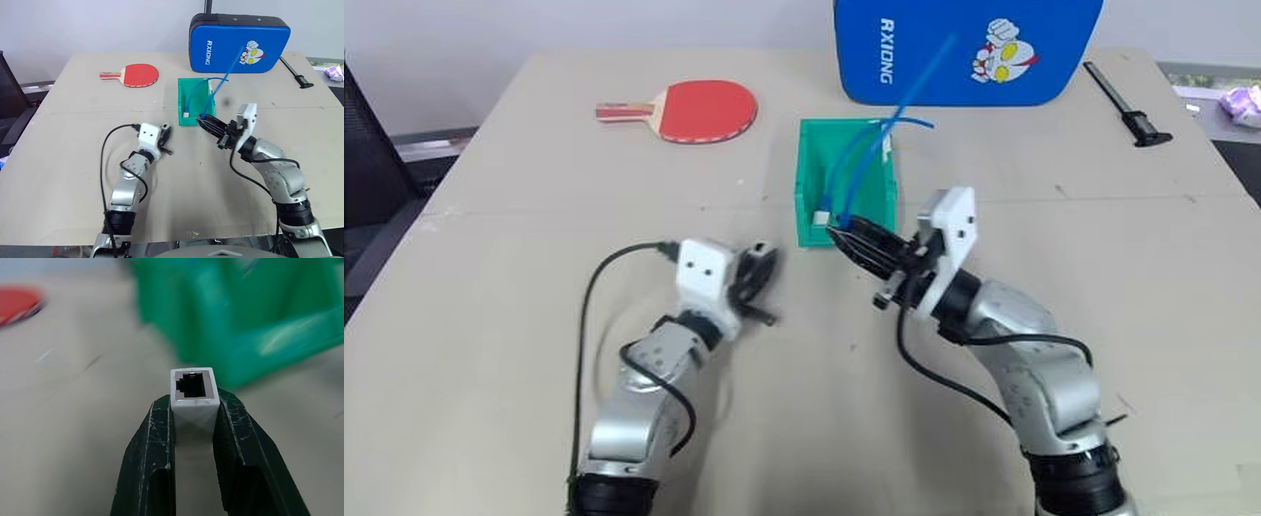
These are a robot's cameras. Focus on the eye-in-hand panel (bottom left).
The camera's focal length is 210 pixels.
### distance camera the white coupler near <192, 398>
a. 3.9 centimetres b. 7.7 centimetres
b

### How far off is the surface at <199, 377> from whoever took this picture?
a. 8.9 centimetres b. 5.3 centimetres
a

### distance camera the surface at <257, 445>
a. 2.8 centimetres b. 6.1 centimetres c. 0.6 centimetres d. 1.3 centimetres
b

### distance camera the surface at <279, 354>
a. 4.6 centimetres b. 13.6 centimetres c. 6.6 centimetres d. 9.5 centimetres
b

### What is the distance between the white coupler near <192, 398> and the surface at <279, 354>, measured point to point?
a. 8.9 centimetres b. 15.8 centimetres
a

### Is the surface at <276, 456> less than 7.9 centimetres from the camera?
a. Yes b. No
a

